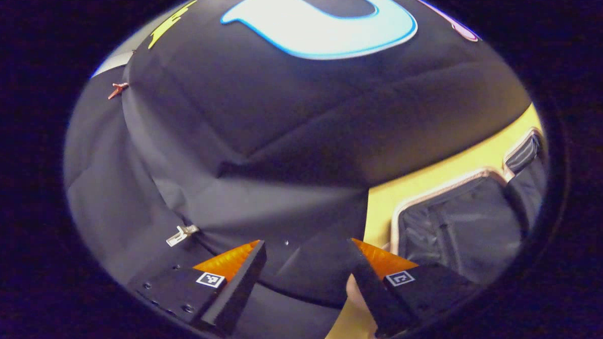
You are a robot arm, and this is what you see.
Depth of the spot at (269, 120) from the viewer?
[A] 496 mm
[B] 960 mm
[C] 256 mm
C

Find the distance between the spot at (382, 229) and the camera.
[A] 142 mm
[B] 281 mm
B

Judge whether the spot at (284, 61) lies more than 100 mm away from the camera.
[A] No
[B] Yes
B

Compute the depth of the spot at (225, 130) in camera coordinates.
[A] 63 mm
[B] 283 mm
[C] 104 mm
[D] 172 mm
B

Tell me how far it is between the spot at (284, 61) and the spot at (330, 143).
[A] 368 mm
[B] 173 mm
[C] 119 mm
[D] 252 mm
B

Depth of the spot at (205, 76) from the viewer?
[A] 97 mm
[B] 210 mm
B

depth from camera for the spot at (334, 150)
[A] 566 mm
[B] 2168 mm
[C] 1107 mm
[D] 289 mm
D

